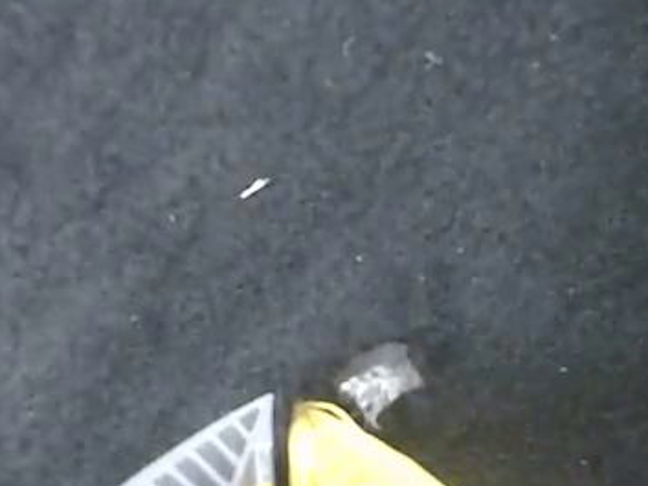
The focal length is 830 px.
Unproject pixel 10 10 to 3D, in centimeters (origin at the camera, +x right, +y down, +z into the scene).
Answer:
(-4.2, -3.1, 11.6)

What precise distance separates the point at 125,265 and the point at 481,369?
0.184 feet

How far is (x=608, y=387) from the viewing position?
13.1 cm

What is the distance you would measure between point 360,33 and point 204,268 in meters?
0.040

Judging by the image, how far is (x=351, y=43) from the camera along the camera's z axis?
0.120m

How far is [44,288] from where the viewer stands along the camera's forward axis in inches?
4.77

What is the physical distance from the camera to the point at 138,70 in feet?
0.387

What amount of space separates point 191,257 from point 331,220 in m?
0.021

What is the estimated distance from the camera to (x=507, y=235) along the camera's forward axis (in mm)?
127

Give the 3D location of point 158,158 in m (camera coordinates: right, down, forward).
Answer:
(-0.023, -0.012, 0.120)

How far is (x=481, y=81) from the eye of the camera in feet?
0.401

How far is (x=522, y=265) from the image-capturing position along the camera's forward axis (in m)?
0.127

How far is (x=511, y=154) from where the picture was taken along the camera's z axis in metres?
0.125

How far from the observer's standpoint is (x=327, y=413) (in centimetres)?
12.5

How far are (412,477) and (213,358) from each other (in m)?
0.036

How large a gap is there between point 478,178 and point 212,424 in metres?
0.055

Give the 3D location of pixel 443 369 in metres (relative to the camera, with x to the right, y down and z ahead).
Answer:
(0.018, 0.020, 0.128)
